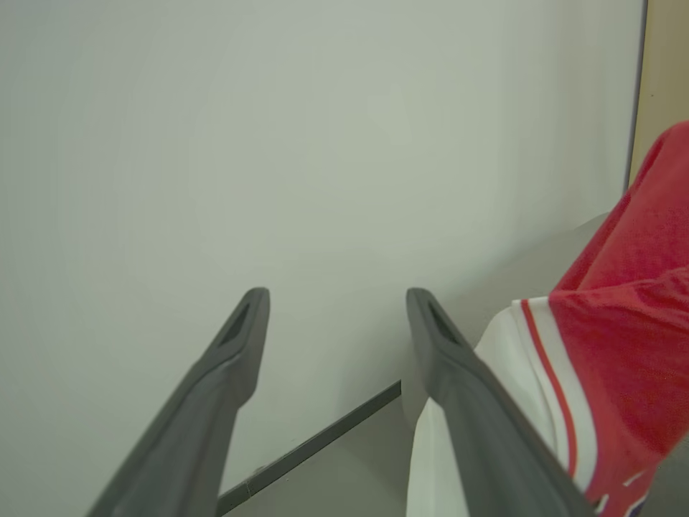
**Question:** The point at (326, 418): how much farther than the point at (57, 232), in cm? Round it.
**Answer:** About 36 centimeters.

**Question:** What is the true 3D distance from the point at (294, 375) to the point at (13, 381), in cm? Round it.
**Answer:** About 48 centimeters.

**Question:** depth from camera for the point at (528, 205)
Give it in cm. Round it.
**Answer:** About 119 centimeters.

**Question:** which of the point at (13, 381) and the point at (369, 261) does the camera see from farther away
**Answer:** The point at (369, 261).

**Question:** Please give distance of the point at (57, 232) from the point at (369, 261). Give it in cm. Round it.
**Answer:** About 58 centimeters.

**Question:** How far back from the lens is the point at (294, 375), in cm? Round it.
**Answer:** About 77 centimeters.

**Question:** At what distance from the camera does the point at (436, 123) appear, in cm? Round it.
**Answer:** About 87 centimeters.

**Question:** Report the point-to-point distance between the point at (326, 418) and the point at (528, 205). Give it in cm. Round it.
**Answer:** About 95 centimeters.

